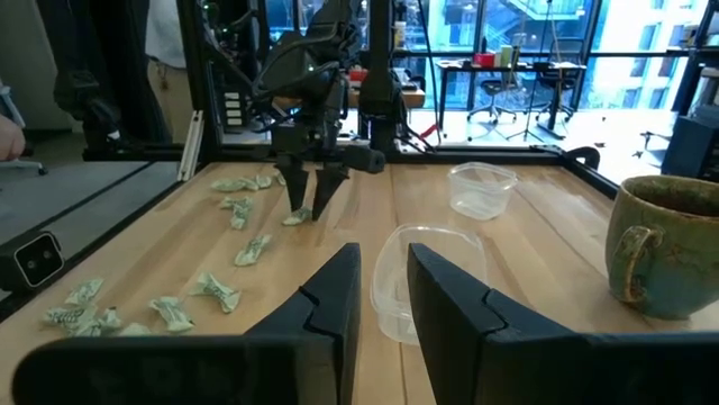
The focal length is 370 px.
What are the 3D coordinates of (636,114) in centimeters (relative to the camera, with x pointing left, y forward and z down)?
(-321.5, 418.4, -100.9)

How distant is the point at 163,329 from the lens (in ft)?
1.055

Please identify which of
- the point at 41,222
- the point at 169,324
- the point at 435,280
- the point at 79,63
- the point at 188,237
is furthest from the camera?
the point at 41,222

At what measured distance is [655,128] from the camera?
149.02 inches

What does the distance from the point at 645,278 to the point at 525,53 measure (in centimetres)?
418.2

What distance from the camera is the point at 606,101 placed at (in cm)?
396.1

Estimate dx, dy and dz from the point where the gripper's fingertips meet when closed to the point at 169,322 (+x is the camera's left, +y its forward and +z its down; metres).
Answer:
(0.179, 0.216, 0.089)

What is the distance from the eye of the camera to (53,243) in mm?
386

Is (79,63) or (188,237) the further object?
(79,63)

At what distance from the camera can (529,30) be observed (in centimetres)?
378.8

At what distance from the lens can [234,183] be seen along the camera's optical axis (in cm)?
63.8

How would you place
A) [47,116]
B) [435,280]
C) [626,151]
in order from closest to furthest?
[435,280]
[626,151]
[47,116]

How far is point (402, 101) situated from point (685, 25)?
4.647 metres

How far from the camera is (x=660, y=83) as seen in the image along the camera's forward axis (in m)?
3.841

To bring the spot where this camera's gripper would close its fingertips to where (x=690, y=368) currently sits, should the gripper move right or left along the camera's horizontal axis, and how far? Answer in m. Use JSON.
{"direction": "right", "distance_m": 0.023}

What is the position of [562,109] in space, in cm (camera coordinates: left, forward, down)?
(-224.2, 399.2, -100.9)

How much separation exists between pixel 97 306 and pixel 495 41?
4265 mm

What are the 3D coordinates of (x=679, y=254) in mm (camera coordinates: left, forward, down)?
(-259, 292, 43)

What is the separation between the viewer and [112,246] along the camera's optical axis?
1.482 feet

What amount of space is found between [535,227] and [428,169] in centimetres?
26.5

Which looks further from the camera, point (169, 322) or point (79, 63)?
point (79, 63)

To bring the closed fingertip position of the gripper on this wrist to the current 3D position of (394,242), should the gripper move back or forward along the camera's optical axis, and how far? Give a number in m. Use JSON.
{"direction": "forward", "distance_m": 0.285}

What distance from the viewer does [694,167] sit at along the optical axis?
9.395ft

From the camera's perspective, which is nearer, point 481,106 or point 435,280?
point 435,280

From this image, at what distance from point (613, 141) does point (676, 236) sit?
4.011 metres

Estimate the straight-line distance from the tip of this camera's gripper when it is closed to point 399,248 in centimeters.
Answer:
29.5
